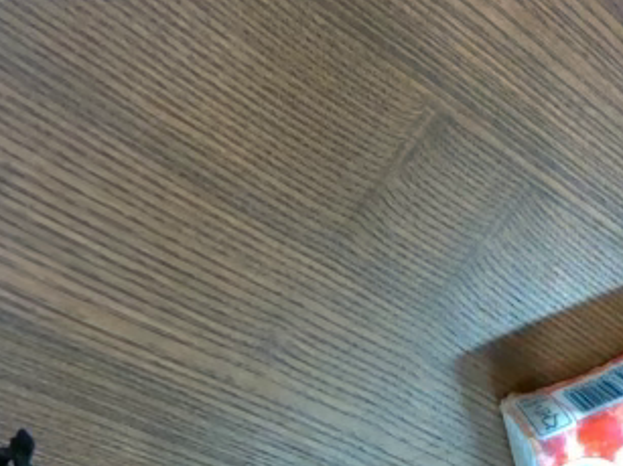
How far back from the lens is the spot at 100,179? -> Approximately 0.163 meters
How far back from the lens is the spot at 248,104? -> Approximately 0.163 meters
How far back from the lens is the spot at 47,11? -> Approximately 0.150 meters
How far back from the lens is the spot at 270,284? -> Approximately 0.179 meters
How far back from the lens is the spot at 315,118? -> Approximately 0.167 meters
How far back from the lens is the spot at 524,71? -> Approximately 0.173 meters
